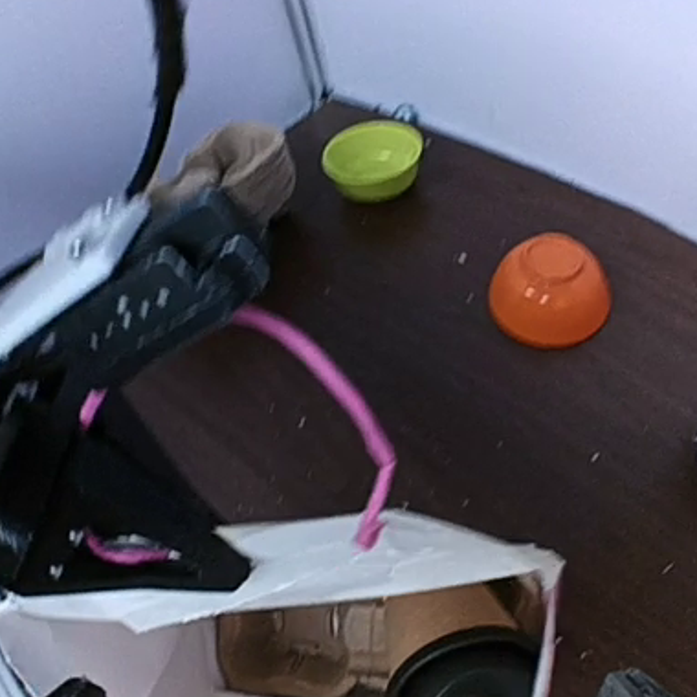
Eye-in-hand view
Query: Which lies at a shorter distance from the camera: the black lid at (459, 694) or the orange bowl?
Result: the black lid
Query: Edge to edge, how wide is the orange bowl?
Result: about 10.5 centimetres
